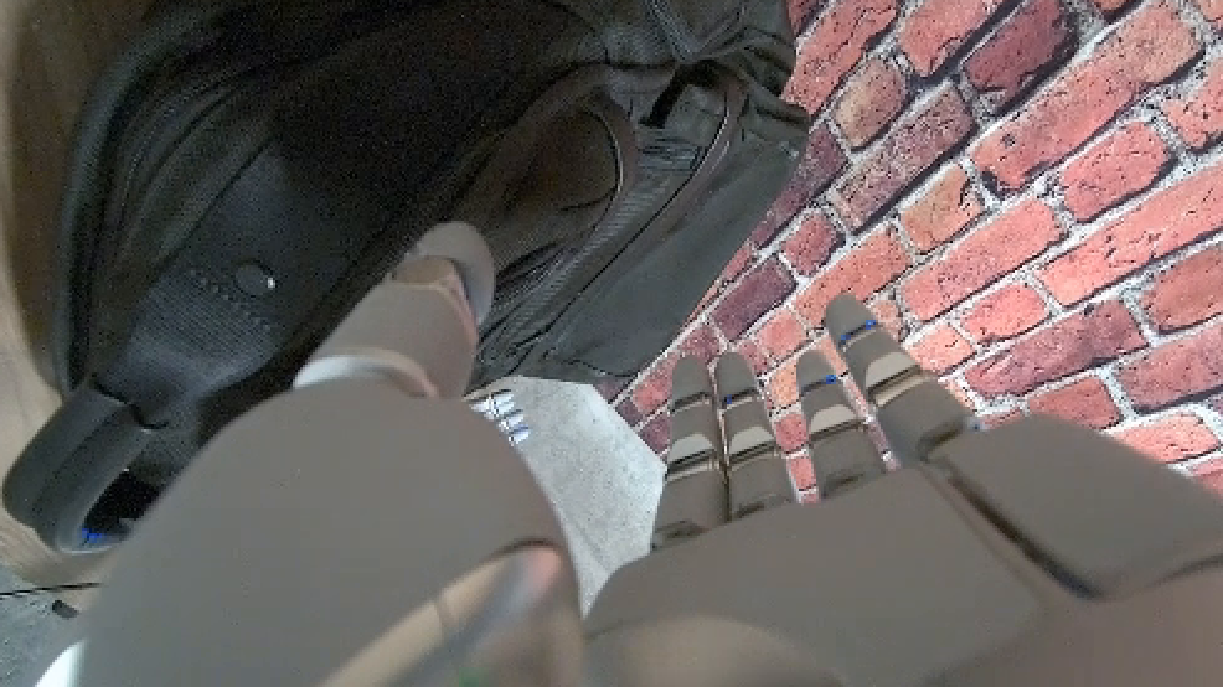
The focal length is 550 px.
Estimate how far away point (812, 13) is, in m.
0.618
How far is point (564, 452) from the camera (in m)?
1.207
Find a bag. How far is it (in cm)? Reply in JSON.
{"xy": [395, 73], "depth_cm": 19.7}
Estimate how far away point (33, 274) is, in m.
0.240
